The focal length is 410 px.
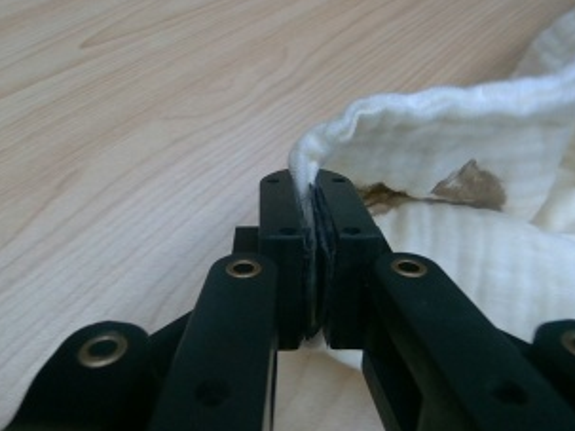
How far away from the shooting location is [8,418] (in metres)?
0.126

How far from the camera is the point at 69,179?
6.53 inches

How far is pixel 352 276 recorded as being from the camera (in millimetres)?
83

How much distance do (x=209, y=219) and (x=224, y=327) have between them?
107 millimetres

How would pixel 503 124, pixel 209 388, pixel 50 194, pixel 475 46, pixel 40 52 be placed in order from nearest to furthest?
pixel 209 388 < pixel 503 124 < pixel 50 194 < pixel 40 52 < pixel 475 46

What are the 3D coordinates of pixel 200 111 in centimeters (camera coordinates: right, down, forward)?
(-4.1, -4.9, 19.0)

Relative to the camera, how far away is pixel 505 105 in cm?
13.4

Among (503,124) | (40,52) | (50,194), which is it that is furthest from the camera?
(40,52)

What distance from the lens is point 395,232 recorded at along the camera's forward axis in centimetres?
16.5

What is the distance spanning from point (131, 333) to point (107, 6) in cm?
21.2

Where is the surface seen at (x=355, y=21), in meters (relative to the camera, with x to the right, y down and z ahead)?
(0.039, -0.110, 0.234)

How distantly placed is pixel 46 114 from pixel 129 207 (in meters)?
0.062

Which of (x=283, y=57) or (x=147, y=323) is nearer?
(x=147, y=323)

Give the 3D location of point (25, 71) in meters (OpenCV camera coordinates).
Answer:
(-0.124, -0.068, 0.188)

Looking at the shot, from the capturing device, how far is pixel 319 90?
0.206 metres

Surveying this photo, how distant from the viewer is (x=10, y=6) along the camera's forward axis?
205 millimetres

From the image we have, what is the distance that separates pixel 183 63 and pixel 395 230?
0.131 metres

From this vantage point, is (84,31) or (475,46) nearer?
(84,31)

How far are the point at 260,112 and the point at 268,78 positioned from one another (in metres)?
0.023

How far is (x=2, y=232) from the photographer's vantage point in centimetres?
15.2

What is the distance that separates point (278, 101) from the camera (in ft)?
0.653

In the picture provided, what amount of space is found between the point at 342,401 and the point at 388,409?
7.7cm

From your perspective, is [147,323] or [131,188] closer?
[147,323]
